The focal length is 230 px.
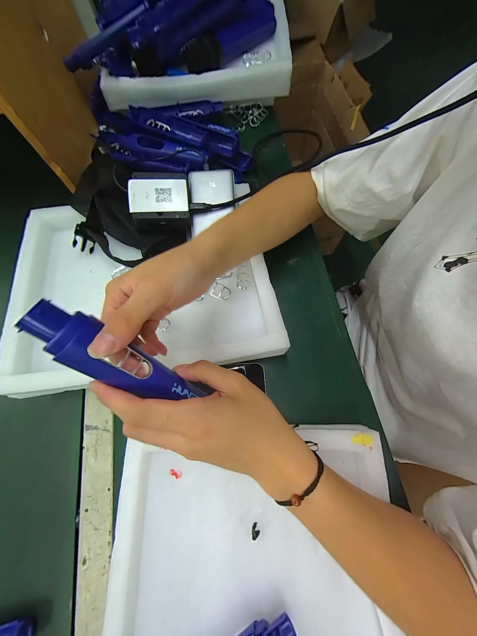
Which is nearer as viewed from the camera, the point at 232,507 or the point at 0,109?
the point at 232,507

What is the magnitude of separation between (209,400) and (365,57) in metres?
2.82

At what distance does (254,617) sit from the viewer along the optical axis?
0.23 m

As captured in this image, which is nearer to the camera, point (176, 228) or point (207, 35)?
point (176, 228)

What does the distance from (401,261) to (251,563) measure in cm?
40.4

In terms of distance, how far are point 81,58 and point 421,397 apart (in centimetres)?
82.6

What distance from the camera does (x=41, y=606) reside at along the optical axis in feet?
0.88

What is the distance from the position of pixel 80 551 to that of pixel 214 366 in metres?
0.28

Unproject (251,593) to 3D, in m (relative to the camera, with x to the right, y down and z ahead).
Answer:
(0.013, 0.283, 0.238)

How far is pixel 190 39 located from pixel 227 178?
30.1 cm

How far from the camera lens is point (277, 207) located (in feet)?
0.94

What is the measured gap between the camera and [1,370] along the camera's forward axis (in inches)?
10.89

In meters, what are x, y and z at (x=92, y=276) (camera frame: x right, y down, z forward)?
(-0.223, -0.064, 0.356)

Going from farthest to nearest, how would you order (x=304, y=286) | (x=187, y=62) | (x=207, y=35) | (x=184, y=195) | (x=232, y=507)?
(x=187, y=62) → (x=207, y=35) → (x=304, y=286) → (x=184, y=195) → (x=232, y=507)

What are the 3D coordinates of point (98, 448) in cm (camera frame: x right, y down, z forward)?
(-18.4, 17.2, 30.5)

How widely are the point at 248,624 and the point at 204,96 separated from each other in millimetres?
769

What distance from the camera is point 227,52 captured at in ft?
1.51

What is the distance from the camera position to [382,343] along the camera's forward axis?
44.9 centimetres

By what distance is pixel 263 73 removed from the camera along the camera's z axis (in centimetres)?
43.3

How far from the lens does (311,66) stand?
0.78 metres

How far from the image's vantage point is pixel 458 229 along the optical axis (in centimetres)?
23.1

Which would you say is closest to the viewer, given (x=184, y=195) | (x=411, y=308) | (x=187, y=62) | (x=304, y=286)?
(x=411, y=308)

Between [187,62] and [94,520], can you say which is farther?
[187,62]
